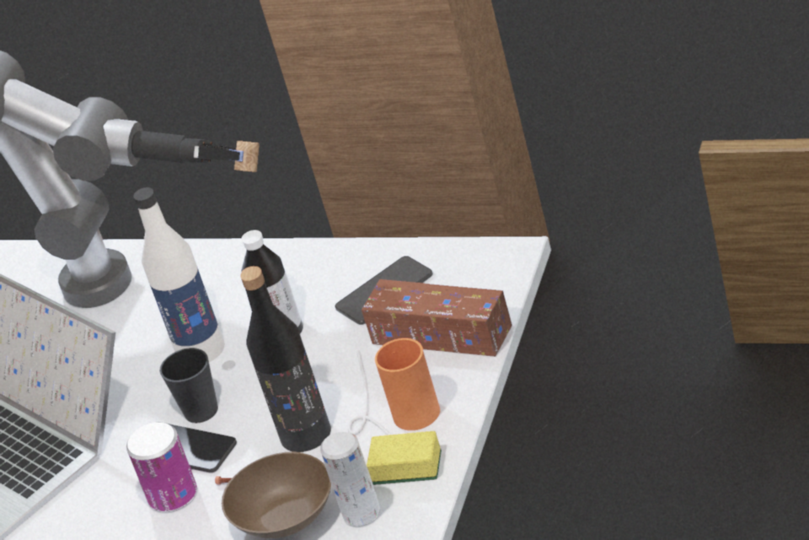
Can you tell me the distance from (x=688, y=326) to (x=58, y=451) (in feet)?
5.534

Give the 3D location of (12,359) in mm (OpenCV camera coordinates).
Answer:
(-589, 134, 3729)

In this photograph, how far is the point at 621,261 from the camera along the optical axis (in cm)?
513.7

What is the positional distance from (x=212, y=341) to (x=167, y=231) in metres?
0.203

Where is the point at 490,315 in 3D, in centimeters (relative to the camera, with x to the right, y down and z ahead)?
(12.3, 6.5, 356.3)

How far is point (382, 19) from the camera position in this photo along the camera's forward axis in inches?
184.85

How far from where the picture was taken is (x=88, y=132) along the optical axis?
12.071ft

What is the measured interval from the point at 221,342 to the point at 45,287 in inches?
15.32

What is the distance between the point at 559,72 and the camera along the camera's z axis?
5.720 meters

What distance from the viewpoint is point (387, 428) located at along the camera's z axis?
352.8 centimetres

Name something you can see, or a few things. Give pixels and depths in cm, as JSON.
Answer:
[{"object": "cylinder", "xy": [248, 156], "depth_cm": 365.9}, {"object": "bottle", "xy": [283, 369], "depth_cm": 343.5}]

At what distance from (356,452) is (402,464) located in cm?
11.5

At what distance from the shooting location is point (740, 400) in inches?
186.22

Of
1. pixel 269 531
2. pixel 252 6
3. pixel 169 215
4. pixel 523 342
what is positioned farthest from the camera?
pixel 252 6

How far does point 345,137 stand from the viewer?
4913mm

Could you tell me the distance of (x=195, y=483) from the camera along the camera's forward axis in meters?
3.506

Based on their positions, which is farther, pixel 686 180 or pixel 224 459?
pixel 686 180

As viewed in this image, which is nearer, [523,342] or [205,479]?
[205,479]
